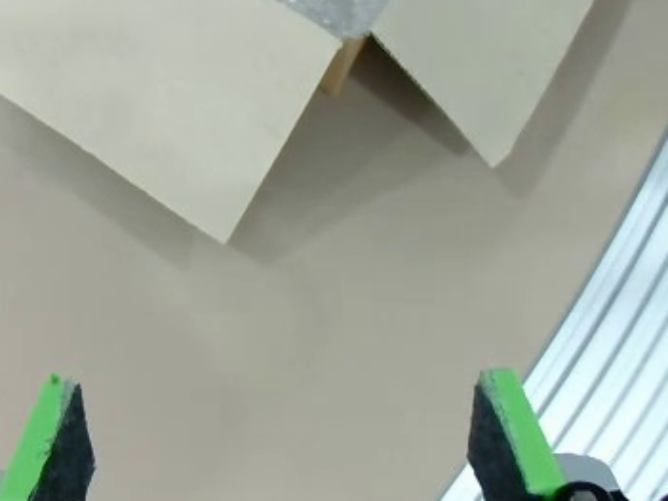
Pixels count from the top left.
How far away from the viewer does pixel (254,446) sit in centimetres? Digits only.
40.0
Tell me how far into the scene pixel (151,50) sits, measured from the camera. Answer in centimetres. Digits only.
32.9
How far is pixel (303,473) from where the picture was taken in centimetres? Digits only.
40.3
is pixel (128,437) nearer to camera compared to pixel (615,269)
yes
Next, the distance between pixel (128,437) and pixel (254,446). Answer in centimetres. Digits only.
7.6
